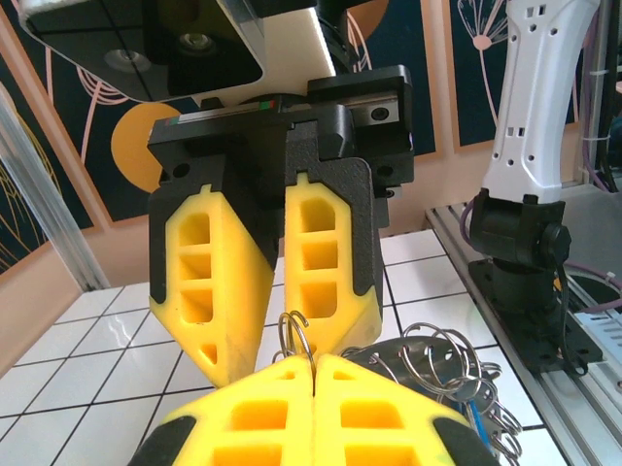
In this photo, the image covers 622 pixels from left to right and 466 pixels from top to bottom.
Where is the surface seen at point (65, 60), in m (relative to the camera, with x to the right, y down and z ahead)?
(-0.422, -0.302, 0.659)

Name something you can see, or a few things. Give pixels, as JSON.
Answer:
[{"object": "keyring", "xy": [295, 336]}]

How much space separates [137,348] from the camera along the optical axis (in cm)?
56.9

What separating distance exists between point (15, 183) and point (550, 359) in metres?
0.89

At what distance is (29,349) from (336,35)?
28.13 inches

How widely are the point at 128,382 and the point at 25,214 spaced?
444 mm

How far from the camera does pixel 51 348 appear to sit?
0.62m

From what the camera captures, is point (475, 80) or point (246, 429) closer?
point (246, 429)

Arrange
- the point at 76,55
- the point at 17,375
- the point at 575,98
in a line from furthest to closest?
the point at 575,98
the point at 17,375
the point at 76,55

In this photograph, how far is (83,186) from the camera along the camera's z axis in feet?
2.50

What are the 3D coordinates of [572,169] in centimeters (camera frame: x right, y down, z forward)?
(47.9, -12.0, 69.1)

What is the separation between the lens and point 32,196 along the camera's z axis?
741mm

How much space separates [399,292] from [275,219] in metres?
0.41

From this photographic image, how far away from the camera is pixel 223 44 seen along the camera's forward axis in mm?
95

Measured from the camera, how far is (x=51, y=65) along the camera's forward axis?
662mm

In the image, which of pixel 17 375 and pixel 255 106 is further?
pixel 17 375

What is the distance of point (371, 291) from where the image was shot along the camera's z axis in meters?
0.11

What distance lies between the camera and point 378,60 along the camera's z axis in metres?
0.64
